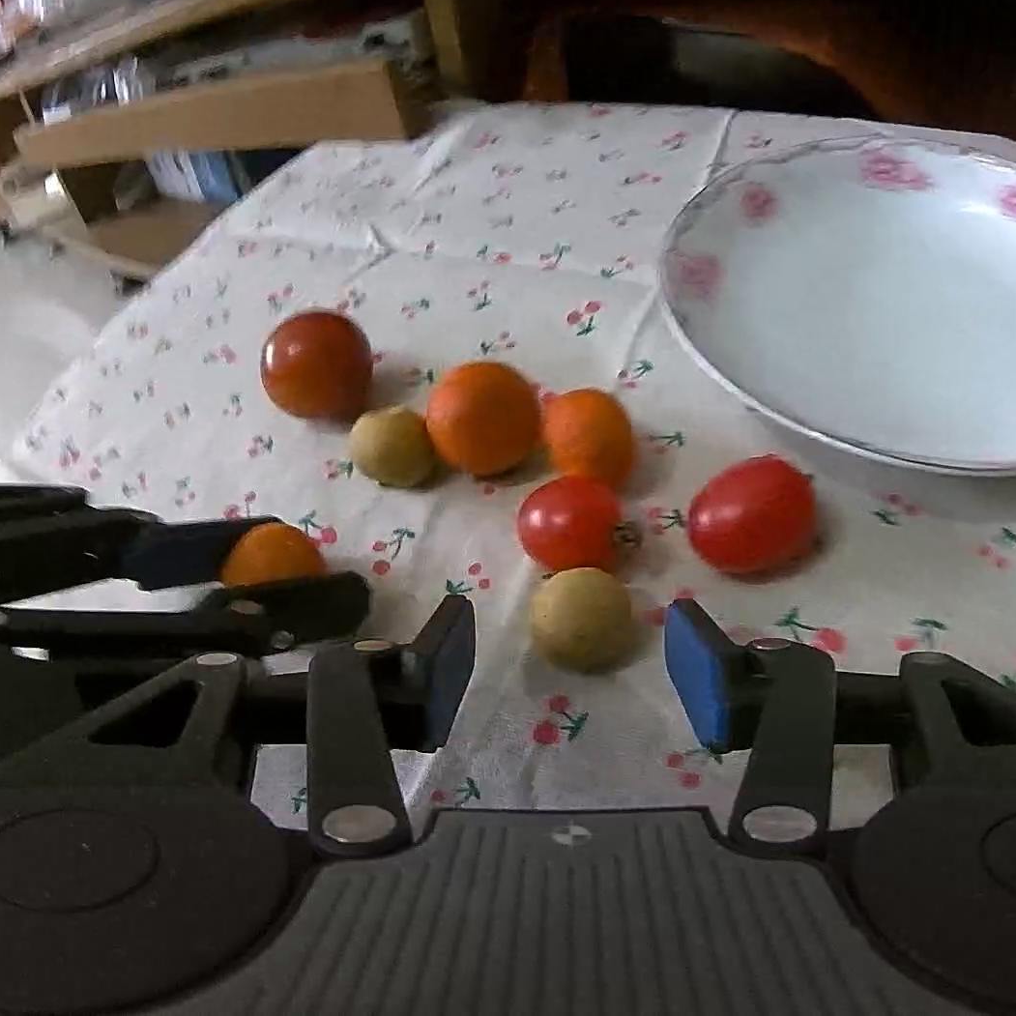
<question>How wide does the small tan round fruit measure?</question>
<answer>About 1.1 inches across.</answer>
<question>From where this photo was taken, how far away is the small tan round fruit?</question>
<answer>About 6.6 inches.</answer>
